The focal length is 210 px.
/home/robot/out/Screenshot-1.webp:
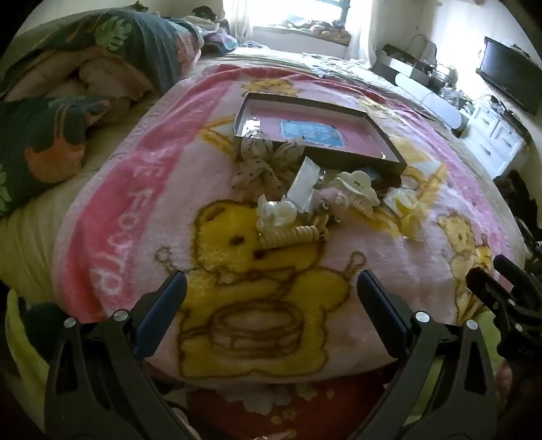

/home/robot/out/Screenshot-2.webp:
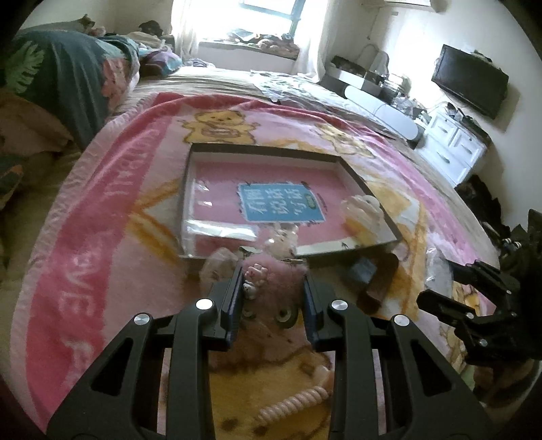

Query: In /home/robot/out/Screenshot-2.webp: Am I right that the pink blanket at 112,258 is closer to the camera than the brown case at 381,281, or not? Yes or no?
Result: yes
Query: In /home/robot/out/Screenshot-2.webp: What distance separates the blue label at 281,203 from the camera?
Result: 30.8 cm
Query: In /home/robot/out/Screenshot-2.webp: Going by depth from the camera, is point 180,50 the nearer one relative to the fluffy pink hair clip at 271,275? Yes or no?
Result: no
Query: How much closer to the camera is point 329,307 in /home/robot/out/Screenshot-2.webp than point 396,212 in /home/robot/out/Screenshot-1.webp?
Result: 18.9 cm
